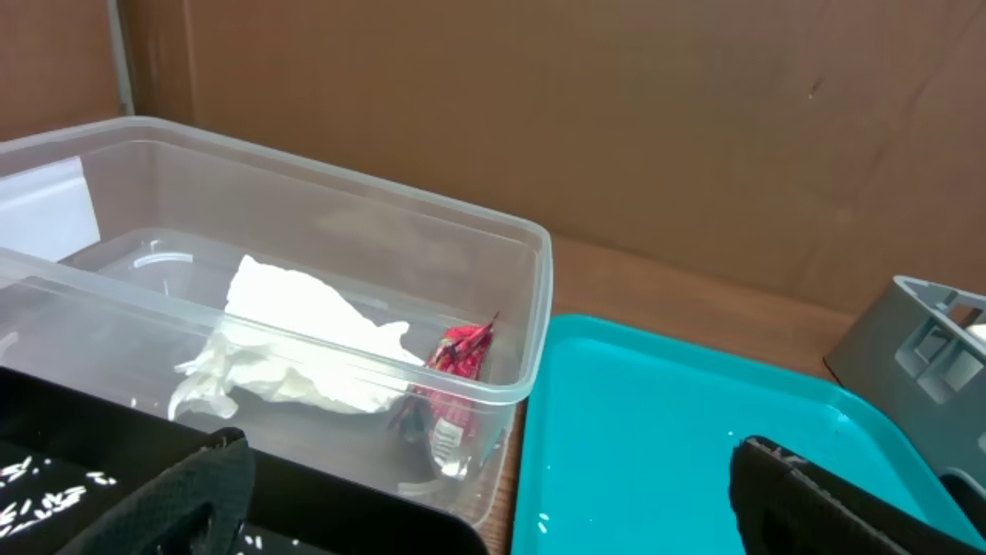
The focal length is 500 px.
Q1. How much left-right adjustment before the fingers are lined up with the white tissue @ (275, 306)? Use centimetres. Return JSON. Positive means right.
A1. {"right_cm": -13.7}

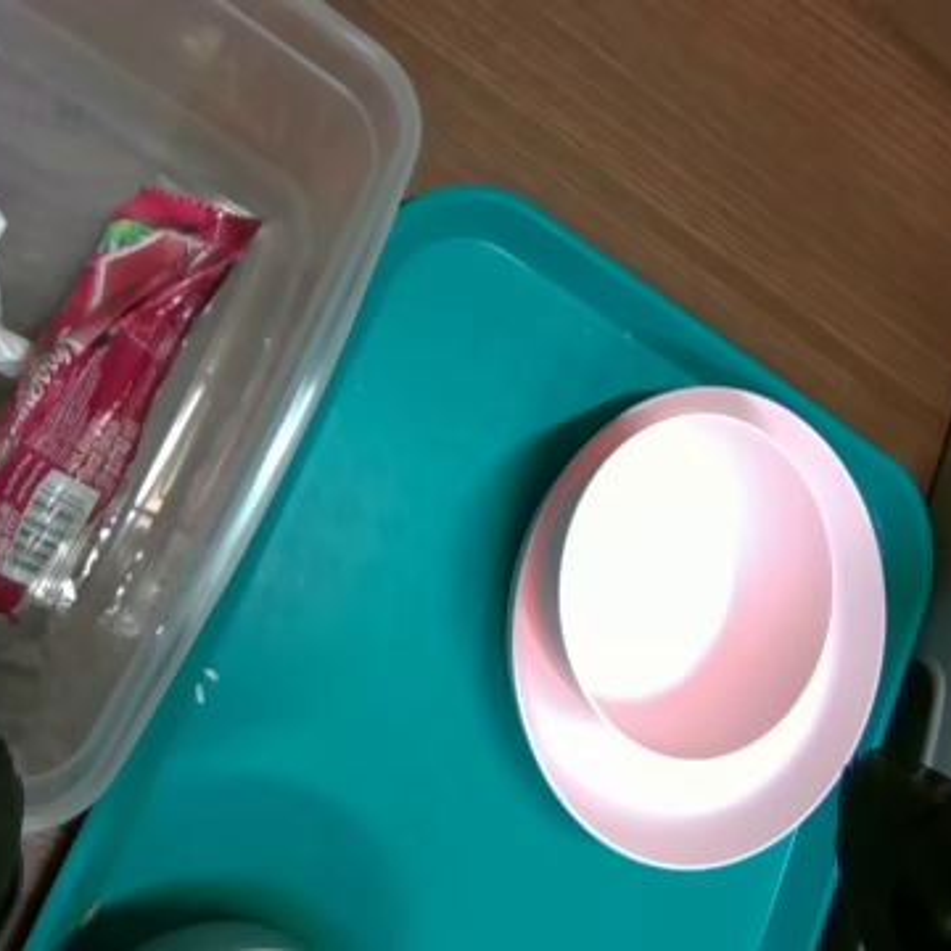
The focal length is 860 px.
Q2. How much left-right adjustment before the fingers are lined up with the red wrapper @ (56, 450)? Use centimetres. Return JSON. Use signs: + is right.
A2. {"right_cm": -10.7}

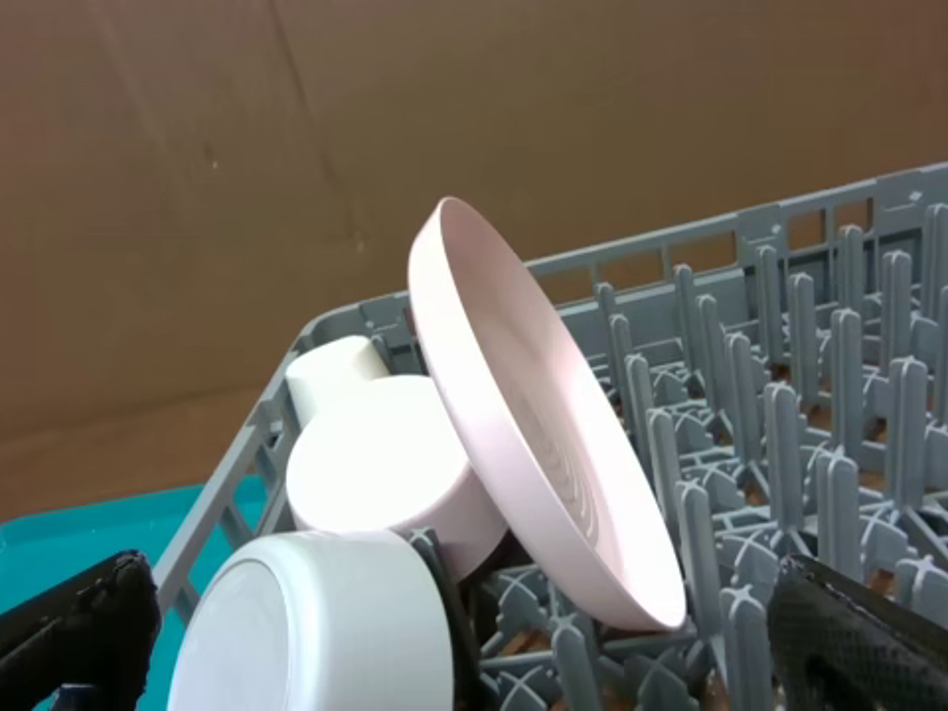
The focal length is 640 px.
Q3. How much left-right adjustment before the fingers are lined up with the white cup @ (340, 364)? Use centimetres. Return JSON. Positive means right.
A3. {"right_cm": -7.4}

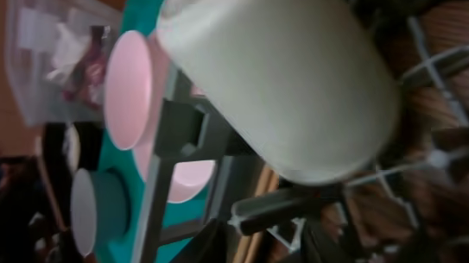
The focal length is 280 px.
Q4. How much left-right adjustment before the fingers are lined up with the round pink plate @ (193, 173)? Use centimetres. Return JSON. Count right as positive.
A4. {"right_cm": -7.1}

